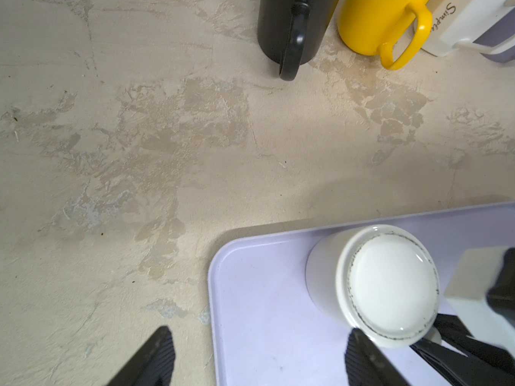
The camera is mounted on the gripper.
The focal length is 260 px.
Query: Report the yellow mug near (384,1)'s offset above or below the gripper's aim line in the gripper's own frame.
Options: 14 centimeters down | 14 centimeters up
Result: 14 centimeters up
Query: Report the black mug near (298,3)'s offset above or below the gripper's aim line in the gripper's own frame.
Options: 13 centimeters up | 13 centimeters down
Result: 13 centimeters up
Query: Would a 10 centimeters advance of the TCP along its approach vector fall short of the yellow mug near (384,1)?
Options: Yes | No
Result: Yes
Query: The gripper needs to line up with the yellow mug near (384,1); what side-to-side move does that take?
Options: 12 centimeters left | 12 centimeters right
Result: 12 centimeters right
